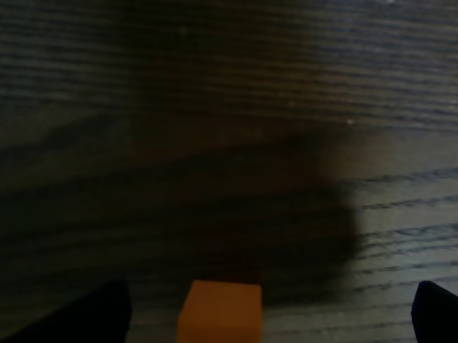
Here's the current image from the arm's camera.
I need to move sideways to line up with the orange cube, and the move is 0.6 in to the left.
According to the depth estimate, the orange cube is 4.1 in from the camera.
